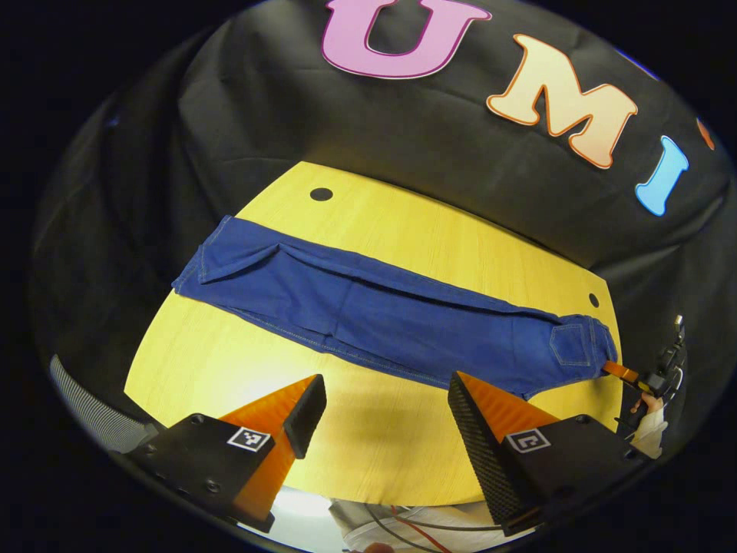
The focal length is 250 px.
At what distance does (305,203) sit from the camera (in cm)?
20.8

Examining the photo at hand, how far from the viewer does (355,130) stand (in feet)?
0.61

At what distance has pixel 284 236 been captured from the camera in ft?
0.60

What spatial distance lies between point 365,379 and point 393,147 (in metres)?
0.21

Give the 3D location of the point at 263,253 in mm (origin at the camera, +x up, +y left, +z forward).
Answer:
(19, 77, 168)

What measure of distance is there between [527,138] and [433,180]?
10.3 cm

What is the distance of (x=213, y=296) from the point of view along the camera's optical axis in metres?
0.15

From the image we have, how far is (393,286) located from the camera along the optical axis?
17.2cm

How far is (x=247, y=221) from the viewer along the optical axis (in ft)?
0.60

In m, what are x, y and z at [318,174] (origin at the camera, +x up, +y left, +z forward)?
(0.119, 0.053, 0.230)

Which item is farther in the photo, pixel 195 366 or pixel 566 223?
pixel 566 223

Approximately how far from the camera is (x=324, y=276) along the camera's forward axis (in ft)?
0.56

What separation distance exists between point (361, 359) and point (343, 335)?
0.02m

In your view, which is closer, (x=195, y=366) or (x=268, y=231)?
(x=195, y=366)

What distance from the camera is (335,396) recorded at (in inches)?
5.22

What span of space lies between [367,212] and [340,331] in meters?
0.12

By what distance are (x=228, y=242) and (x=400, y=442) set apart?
8.04 inches

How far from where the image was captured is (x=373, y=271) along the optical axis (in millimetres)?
177

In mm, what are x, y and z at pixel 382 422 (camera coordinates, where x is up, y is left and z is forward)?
(-102, -7, 127)

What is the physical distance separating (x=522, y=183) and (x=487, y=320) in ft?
0.47
